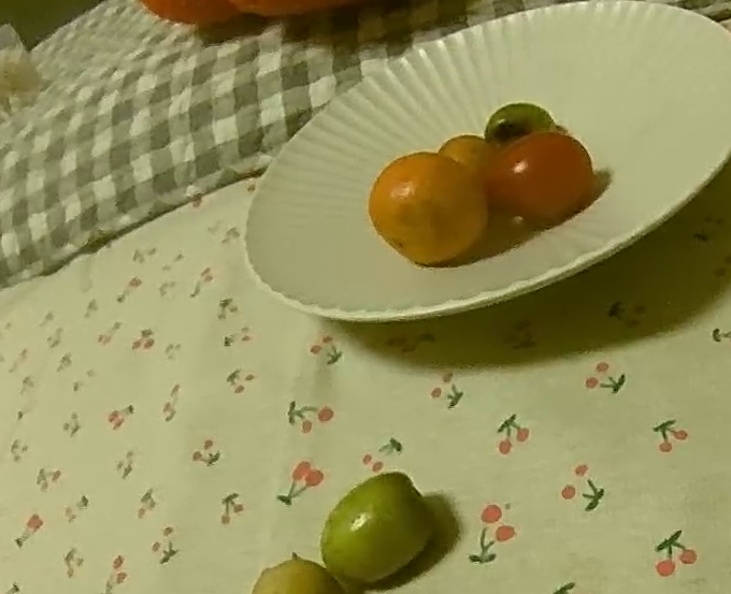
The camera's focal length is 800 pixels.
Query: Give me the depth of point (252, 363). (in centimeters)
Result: Estimated at 32.8 cm.
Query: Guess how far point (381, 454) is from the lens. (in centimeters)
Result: The camera is 26.7 cm from point (381, 454).
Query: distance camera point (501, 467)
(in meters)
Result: Point (501, 467) sits about 0.235 m away.
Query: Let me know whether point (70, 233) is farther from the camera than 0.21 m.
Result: yep
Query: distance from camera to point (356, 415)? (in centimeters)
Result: Somewhere near 28.5 cm.
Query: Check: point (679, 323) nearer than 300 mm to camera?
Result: yep
